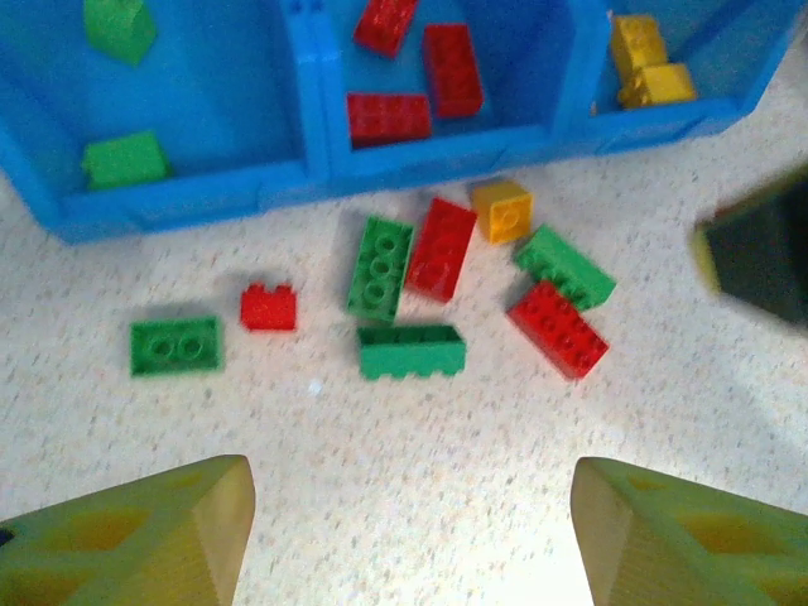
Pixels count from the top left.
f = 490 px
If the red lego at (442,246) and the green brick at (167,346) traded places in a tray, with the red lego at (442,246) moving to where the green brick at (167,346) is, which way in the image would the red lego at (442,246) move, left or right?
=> left
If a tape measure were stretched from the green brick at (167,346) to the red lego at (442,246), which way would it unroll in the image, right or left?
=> right
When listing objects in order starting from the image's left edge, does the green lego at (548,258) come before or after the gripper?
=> after
